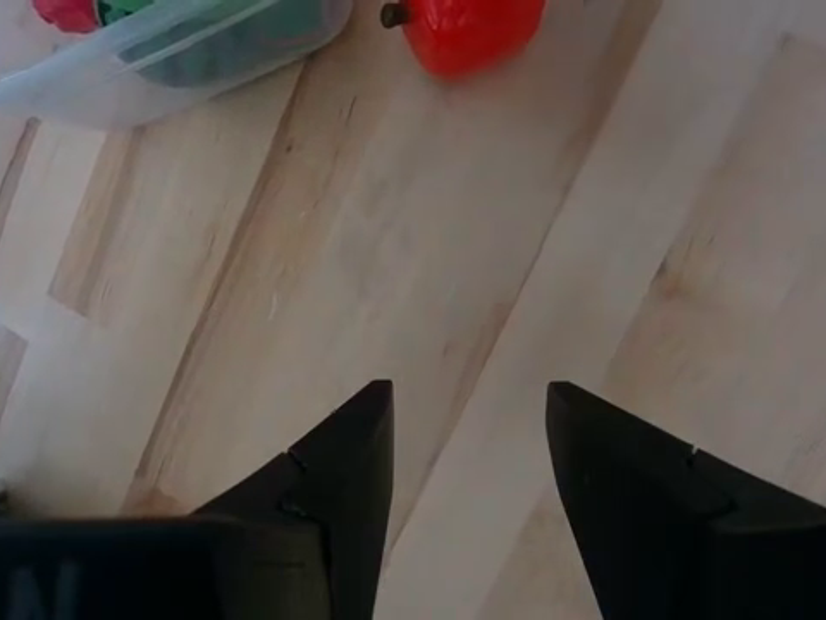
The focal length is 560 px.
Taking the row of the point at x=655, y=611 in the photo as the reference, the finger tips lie above it.
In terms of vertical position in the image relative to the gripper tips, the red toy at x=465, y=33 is further up.
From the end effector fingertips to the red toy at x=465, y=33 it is 6.4 in.
